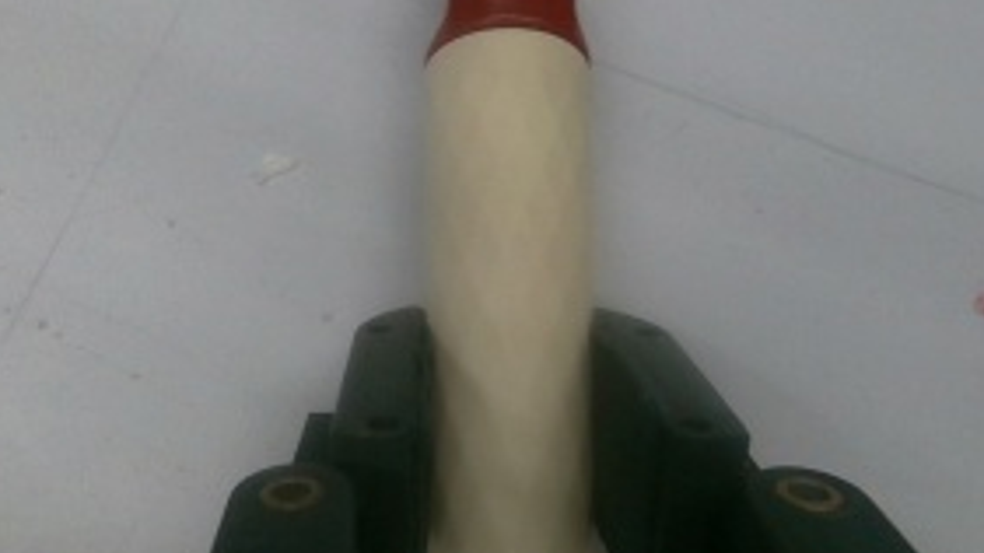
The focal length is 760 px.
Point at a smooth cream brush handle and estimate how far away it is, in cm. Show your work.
Position in the image: (509, 285)
Edge pixels: (435, 353), (586, 353)
Span in pixels = 586 − 435 = 151 px
Real span ≈ 1.8 cm
Distance = focal length × real span ÷ span in pixels = 760 × 1.8 ÷ 151 = 9.1 cm
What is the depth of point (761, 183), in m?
0.12
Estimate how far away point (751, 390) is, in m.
0.11
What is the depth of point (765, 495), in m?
0.07
